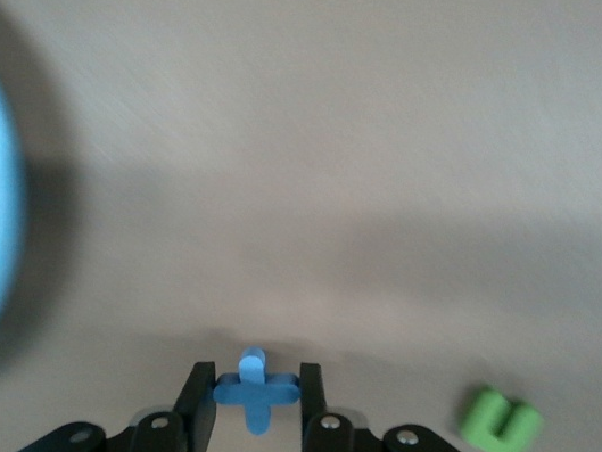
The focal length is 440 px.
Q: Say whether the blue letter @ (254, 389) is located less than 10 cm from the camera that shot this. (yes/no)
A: No.
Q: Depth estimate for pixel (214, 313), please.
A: About 17.8 cm.
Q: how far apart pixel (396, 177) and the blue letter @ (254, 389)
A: About 9.4 cm.
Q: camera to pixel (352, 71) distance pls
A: About 16.6 cm.
